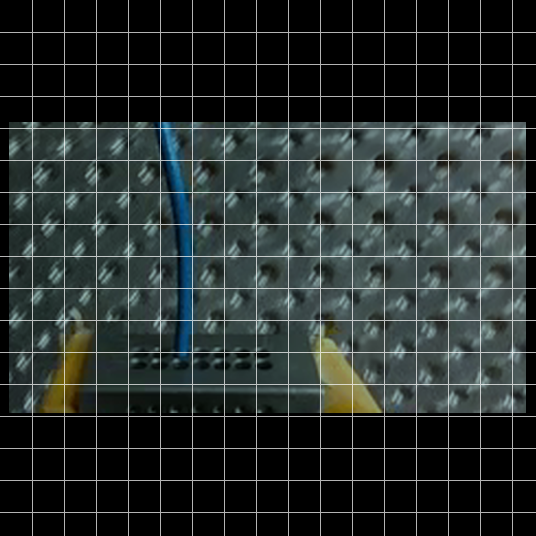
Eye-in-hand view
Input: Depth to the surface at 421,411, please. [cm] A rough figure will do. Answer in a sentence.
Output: The camera sees the surface at 421,411 at a depth of 27cm.
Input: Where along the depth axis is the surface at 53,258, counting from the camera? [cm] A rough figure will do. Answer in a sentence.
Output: By my estimate, the surface at 53,258 is 25cm from the camera.
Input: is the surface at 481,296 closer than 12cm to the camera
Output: nope
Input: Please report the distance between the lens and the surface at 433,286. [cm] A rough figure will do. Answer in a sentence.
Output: The camera is separated from the surface at 433,286 by 25cm.
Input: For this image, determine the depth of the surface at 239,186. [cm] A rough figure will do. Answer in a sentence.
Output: The camera's distance to the surface at 239,186 comes out to 23cm.
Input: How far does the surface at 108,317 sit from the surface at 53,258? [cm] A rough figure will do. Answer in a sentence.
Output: The surface at 53,258 and the surface at 108,317 sit about 3cm from each other.
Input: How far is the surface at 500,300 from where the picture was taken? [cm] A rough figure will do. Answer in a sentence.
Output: The camera is separated from the surface at 500,300 by 25cm.
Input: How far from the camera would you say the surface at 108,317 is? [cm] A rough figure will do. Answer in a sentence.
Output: In this image, the depth of the surface at 108,317 is roughly 26cm.
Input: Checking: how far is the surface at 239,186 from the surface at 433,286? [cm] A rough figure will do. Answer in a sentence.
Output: Between the surface at 239,186 and the surface at 433,286, the distance is 8cm.
